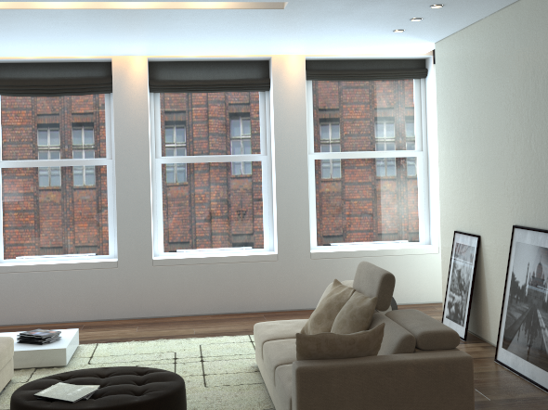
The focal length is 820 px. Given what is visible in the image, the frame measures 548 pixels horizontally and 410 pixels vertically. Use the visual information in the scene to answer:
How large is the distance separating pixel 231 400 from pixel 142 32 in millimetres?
3638

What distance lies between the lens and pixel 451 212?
854 centimetres

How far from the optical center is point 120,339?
8.39 m

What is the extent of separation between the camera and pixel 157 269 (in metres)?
9.57

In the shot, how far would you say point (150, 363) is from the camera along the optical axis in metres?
7.23

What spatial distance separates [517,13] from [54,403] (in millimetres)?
4629

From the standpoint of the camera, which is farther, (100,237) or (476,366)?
(100,237)

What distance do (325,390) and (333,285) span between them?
76.5 inches

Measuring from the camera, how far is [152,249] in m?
9.61

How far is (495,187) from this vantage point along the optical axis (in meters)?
7.31

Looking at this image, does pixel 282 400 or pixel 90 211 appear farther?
pixel 90 211

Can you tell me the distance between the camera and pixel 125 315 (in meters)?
9.55

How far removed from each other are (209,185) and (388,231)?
228 centimetres

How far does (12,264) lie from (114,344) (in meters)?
2.10

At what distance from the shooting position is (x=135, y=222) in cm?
952

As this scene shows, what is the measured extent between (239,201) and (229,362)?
3149 mm

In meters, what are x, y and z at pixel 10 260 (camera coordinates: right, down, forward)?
(-3.05, 0.64, 9.70)

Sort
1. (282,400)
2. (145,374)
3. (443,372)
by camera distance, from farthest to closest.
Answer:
(145,374), (282,400), (443,372)

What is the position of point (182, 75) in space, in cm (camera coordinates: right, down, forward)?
(-109, -155, 980)

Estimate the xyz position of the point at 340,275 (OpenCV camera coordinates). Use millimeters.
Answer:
(791, 831, 9824)

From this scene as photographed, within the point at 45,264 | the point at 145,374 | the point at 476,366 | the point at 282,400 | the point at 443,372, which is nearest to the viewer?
the point at 443,372

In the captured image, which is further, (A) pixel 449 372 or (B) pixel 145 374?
(B) pixel 145 374

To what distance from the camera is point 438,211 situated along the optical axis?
993cm
